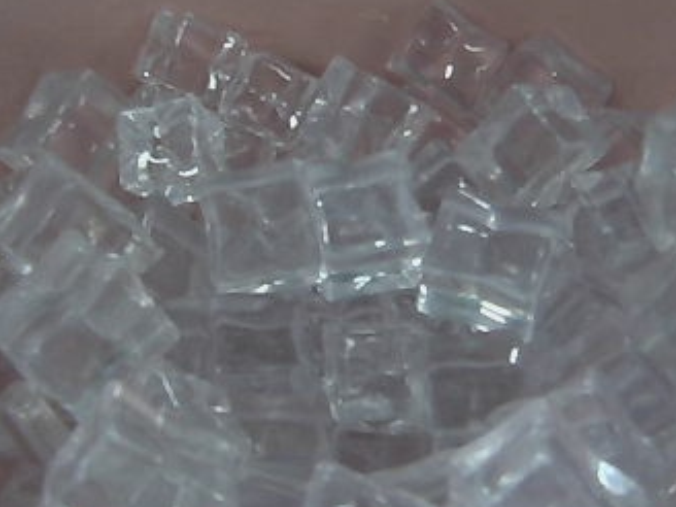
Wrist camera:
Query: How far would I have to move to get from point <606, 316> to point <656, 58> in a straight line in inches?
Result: 3.4 in
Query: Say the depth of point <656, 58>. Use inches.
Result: 9.2 in
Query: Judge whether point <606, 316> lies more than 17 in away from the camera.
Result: no
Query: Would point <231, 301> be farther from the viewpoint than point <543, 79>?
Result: no
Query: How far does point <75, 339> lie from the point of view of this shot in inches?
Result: 6.9 in
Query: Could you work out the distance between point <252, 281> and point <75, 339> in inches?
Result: 1.4 in
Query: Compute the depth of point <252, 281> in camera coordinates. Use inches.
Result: 7.5 in
